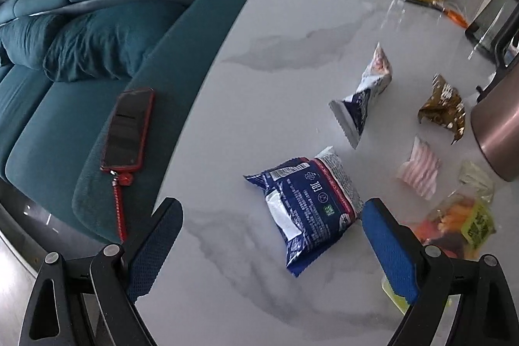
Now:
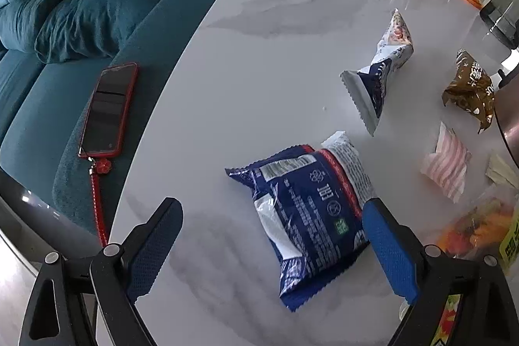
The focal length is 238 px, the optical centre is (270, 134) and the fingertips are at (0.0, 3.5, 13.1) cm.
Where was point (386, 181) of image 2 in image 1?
[366, 182]
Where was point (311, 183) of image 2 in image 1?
[306, 180]
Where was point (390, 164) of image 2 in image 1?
[370, 170]
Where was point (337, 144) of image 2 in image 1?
[325, 154]
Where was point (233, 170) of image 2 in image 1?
[249, 176]
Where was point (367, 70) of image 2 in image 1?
[350, 99]
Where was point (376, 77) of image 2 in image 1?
[357, 104]
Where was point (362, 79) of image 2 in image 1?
[346, 106]
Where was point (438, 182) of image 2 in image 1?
[411, 184]
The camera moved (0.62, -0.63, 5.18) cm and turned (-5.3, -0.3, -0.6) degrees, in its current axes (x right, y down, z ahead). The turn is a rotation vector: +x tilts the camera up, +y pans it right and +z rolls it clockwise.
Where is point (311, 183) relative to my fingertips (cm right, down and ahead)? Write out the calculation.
Match in image 1: (306, 180)
Lens distortion: small
Corrected for the turn = (306, 180) rotated by (5.3, 0.3, 0.6) degrees = (306, 158)
Parallax in y = 158 − 183 = -25 px
Pixels from centre = 158 − 134 = 24 px
Depth = (focal length × move down − pixels from centre × move ahead) ÷ parallax = (238 × (-0.63) − 24 × 5.18) ÷ (-25) = (-149.94 − 124.32) ÷ (-25) = -274.26 ÷ (-25) = 11.0 cm
Right of the camera = (x − centre x) × depth ÷ focal length = (311 − 270) × 11.0 ÷ 238 = 1.9 cm
Down from the camera = (y − centre y) × depth ÷ focal length = (183 − 134) × 11.0 ÷ 238 = 2.3 cm
Offset = (right, down, depth) − fingertips = (1.9, 2.3, 11.0) − (0.0, 3.5, 13.1) = (1.9, -1.2, -2.1) cm
Would closing now pinch that exact spot? maybe
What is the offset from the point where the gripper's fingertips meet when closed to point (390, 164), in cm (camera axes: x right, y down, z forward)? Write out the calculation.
Match in image 1: (370, 170)
Lens distortion: too large to triangulate
Depth ≈ 16.3 cm
Right of the camera ≈ 9.1 cm
Down from the camera ≈ 2.2 cm
Offset = (right, down, depth) − fingertips = (9.1, 2.2, 16.3) − (0.0, 3.5, 13.1) = (9.1, -1.3, 3.2) cm
Would closing now pinch that exact spot? no
